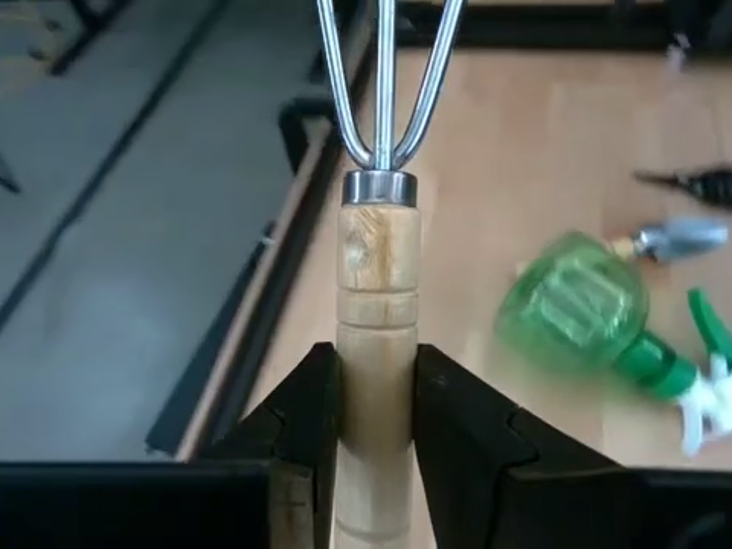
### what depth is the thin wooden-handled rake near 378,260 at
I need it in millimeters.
about 97 mm

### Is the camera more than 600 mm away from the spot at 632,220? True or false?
false

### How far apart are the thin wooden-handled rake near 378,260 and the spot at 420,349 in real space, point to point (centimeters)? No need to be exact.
about 2 cm

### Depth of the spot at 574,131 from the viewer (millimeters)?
about 495 mm

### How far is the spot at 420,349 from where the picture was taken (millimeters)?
about 104 mm

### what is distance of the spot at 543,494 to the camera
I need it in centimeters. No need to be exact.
about 6 cm

